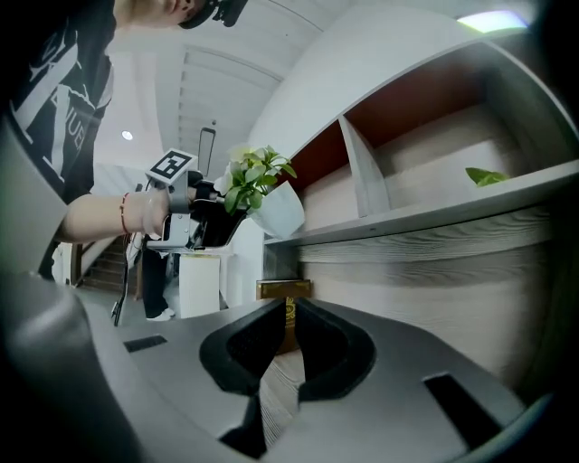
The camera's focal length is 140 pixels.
Query: how far away is the brown box at (x=284, y=292) from the camera in this shot
A: 35.3 cm
B: 19.3 cm
C: 10.6 cm
D: 5.8 cm
Result: A
Query: Tell which is farther away: the held flowers at (x=255, y=178) or point (x=355, y=130).
A: the held flowers at (x=255, y=178)
B: point (x=355, y=130)
Result: B
Query: Point (x=287, y=248) vs point (x=225, y=146): is the first one farther from the camera?
A: Yes
B: No
Result: B
Query: Guess how far point (x=185, y=173) is from the lens.
A: 15.4 cm
B: 8.8 cm
Result: A
Query: which one closer to camera, point (x=405, y=153) or point (x=225, y=124)?
A: point (x=225, y=124)
B: point (x=405, y=153)
Result: B
